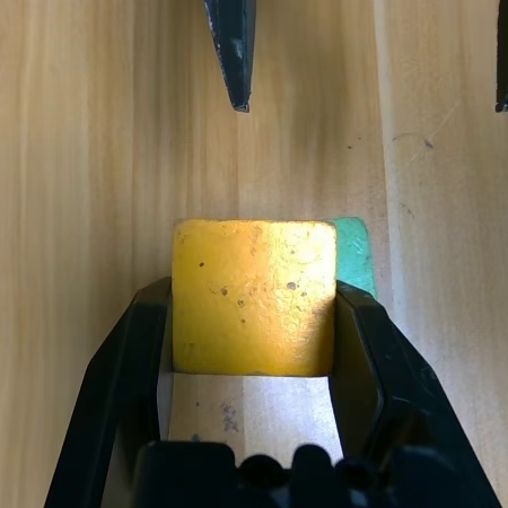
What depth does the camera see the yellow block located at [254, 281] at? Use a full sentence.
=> The range from the camera to the yellow block located at [254, 281] is 10.8 centimetres.
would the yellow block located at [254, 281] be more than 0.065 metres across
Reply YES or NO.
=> NO.
